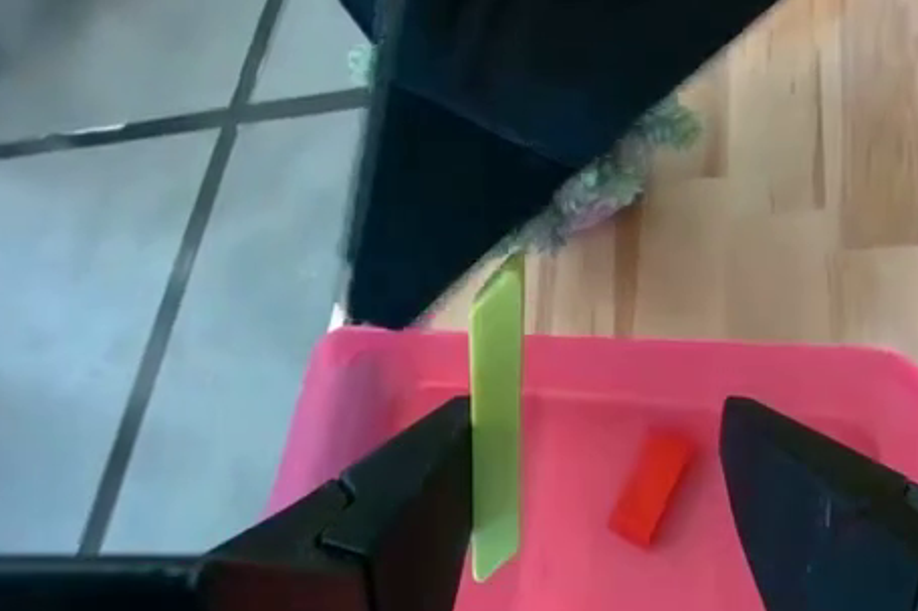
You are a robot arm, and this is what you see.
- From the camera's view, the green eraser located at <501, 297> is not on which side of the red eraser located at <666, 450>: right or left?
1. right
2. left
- 1
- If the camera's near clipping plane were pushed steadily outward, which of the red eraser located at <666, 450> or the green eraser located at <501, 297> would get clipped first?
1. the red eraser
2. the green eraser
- 2
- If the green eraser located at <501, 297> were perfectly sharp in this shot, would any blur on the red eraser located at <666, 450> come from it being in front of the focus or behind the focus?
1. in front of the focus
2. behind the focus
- 2
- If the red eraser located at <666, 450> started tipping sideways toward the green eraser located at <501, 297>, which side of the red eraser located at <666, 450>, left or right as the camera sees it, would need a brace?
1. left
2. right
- 1
